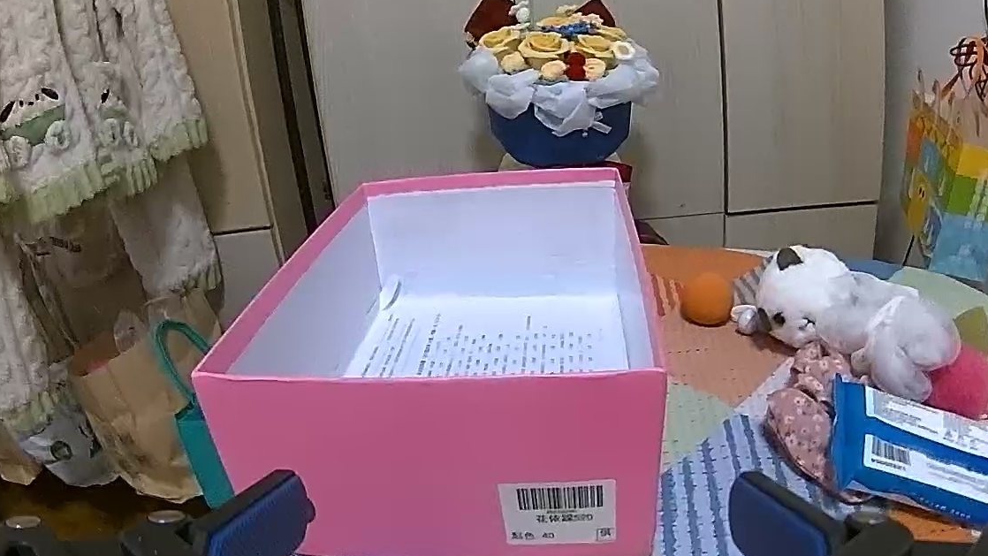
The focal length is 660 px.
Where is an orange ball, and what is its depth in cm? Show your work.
Position in the image: (707, 298)
Endpoints: (706, 271), (706, 325)
Size in the image = 325 − 271 = 54 px
Real size ≈ 4.1 cm
Distance from the camera = focal length × real size ÷ size in the image = 660 × 4.1 ÷ 54 = 50.1 cm
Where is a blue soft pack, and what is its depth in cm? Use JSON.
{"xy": [899, 449], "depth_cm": 29.6}
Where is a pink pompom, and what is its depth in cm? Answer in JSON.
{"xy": [962, 389], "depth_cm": 32.7}
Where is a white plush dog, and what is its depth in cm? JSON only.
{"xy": [810, 298], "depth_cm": 40.3}
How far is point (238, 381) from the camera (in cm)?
26.1
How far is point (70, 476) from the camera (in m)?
1.109
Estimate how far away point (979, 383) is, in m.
0.327
